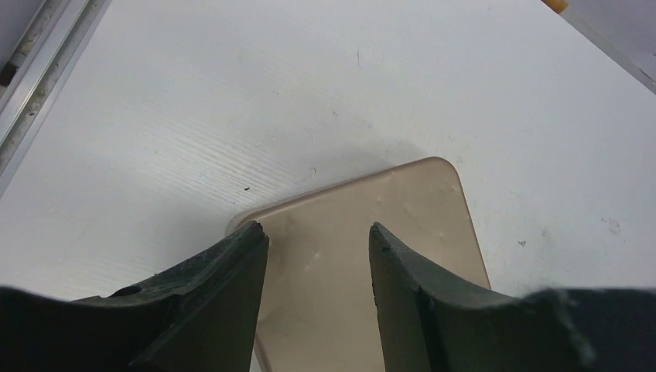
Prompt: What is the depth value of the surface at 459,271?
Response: 26 cm.

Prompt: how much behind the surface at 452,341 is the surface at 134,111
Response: 20 cm.

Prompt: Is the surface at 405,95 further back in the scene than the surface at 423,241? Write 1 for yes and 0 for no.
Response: 1

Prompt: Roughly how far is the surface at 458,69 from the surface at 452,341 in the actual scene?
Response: 36 cm.

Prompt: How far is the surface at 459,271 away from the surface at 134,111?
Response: 28 cm.

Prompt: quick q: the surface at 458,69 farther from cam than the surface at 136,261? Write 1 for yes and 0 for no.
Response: 1

